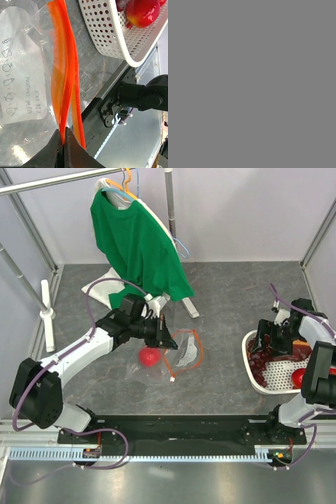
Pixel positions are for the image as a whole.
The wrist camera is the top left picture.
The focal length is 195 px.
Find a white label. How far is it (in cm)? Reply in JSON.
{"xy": [20, 83], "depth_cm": 29.9}
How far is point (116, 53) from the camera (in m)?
0.384
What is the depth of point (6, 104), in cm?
28.7
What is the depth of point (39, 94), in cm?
33.0
